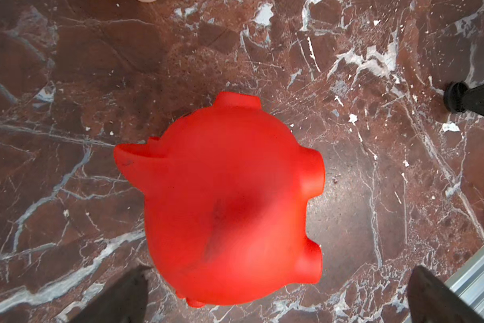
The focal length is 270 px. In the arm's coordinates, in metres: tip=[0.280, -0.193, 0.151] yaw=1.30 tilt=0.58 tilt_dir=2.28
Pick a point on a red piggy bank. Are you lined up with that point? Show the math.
Red piggy bank: at (230, 198)
Going straight down, the gripper lands at: (250, 243)
Error right in the picture ≈ -0.009 m
Error up in the picture ≈ 0.019 m
Picture right, in the arm's axes = (cos(yaw), sin(yaw)) = (cos(1.30), sin(1.30)) = (0.267, 0.964)
Picture up, in the arm's axes = (-sin(yaw), cos(yaw)) = (-0.964, 0.267)
Move = error right × picture right + error up × picture up = -0.009 × (0.267, 0.964) + 0.019 × (-0.964, 0.267) = (-0.021, -0.004) m
Target = tip + move = (0.280, -0.193) + (-0.021, -0.004) = (0.259, -0.197) m
Distance to move = √((-0.021)² + (-0.004)²) = 0.021 m
Lined up (within 0.02 m)? 0.021 ≥ 0.02, so no
